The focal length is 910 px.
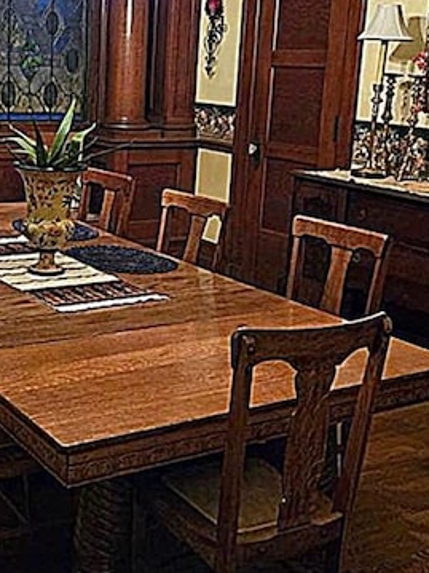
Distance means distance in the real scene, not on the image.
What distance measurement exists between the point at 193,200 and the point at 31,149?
821 millimetres

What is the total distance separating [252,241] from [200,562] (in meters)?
3.43

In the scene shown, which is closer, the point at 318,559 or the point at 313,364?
the point at 313,364

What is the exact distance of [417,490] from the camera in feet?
10.8

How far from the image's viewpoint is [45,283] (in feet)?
9.52

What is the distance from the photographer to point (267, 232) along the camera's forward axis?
5.76 metres

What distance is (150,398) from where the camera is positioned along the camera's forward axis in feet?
6.73

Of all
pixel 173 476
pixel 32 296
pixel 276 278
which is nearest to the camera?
pixel 173 476

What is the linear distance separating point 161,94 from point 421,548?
12.8 ft

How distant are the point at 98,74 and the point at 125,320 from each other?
3.77 m

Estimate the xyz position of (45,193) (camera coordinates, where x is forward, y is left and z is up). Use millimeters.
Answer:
(2945, 556, 304)

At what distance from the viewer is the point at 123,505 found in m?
2.23

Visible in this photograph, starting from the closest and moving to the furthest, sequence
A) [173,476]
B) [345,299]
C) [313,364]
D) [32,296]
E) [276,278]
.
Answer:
1. [313,364]
2. [173,476]
3. [32,296]
4. [345,299]
5. [276,278]

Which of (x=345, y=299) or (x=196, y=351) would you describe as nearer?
(x=196, y=351)

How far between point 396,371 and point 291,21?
139 inches

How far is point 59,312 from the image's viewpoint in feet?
8.59

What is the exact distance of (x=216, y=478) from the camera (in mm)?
2276

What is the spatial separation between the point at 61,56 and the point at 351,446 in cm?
441

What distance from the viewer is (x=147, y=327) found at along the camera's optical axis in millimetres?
2547

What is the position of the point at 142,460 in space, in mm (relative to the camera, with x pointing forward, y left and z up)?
(1906, 151, -355)

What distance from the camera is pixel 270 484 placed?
7.56ft

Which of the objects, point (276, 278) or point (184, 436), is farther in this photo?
point (276, 278)

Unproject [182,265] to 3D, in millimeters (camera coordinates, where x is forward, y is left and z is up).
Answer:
(3274, 117, 77)
